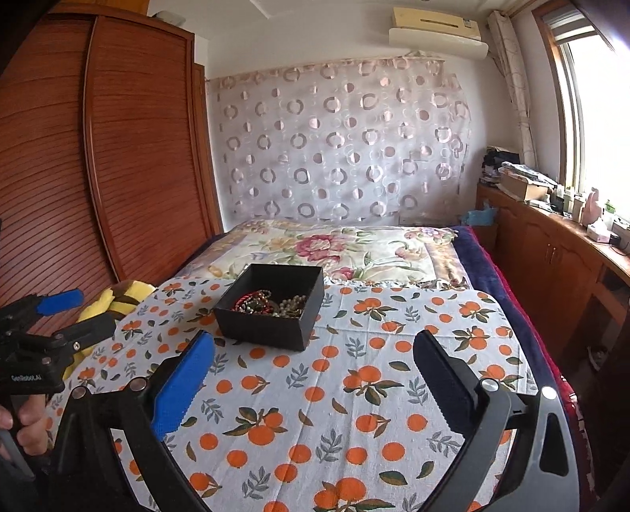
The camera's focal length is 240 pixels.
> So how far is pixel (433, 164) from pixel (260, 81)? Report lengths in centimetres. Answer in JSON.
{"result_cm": 171.5}
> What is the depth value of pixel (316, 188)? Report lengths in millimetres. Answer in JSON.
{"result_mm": 2148}
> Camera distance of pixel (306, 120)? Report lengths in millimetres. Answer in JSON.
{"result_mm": 1897}
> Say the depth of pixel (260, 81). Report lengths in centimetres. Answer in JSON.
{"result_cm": 178.9}
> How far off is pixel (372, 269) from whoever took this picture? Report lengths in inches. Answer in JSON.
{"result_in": 39.4}
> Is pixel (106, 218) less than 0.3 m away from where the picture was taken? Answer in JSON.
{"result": false}
